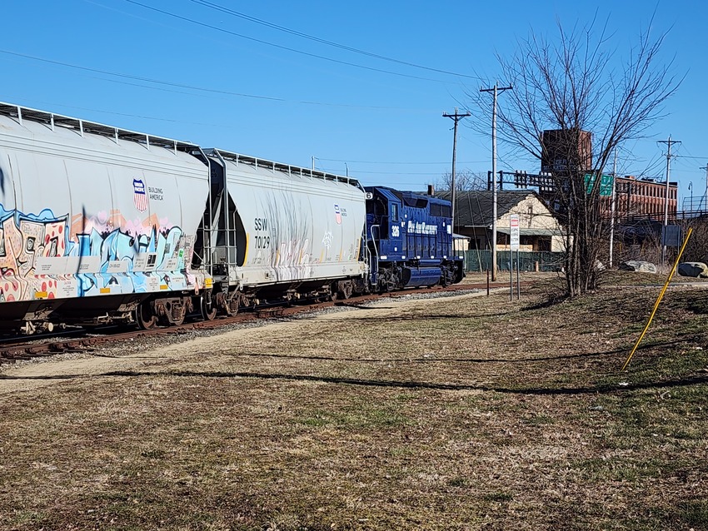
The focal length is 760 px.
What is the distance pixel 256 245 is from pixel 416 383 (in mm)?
10787

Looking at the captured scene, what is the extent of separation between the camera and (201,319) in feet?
68.6

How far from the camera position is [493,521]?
507 centimetres

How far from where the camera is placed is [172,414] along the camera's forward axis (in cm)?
862

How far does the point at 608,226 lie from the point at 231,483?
676 inches

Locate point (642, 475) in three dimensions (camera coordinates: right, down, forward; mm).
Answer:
(2256, 1644, 5918)

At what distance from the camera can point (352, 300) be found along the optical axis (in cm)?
2764

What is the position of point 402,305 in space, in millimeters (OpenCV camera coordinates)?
(1657, 1374, 25750)

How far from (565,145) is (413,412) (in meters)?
13.4

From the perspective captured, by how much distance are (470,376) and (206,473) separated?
17.4ft

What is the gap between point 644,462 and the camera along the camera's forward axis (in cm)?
627

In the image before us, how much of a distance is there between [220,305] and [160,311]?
262 centimetres

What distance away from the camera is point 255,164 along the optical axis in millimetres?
21250

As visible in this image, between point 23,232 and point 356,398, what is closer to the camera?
point 356,398

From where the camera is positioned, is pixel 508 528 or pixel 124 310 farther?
pixel 124 310

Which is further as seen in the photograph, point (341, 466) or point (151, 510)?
point (341, 466)

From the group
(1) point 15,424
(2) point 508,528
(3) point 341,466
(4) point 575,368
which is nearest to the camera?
(2) point 508,528

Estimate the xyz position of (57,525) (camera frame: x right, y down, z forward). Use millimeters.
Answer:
(-2013, 1765, 5133)

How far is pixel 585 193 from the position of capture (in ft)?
66.4

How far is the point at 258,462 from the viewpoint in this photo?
6629mm

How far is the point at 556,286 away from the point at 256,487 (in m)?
19.9

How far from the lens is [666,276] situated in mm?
34375

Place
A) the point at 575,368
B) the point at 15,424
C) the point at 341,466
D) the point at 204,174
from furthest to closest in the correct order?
1. the point at 204,174
2. the point at 575,368
3. the point at 15,424
4. the point at 341,466
